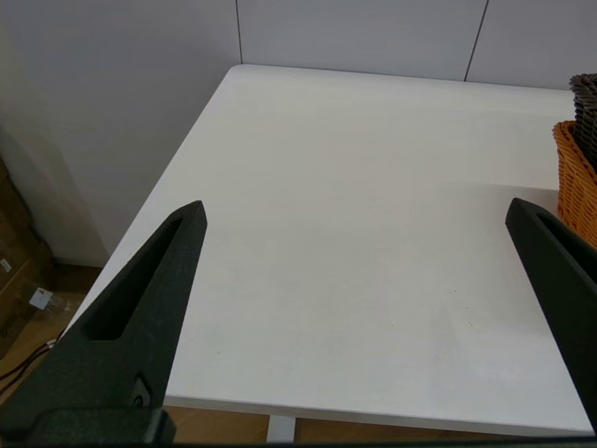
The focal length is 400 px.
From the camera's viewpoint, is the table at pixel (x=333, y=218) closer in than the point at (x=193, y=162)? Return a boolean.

true

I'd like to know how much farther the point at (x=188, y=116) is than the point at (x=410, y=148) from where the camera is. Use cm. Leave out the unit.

26.8

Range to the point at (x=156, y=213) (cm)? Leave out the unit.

42.1

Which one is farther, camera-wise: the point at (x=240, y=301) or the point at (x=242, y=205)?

point at (x=242, y=205)

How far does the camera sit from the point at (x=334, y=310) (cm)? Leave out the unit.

33.6

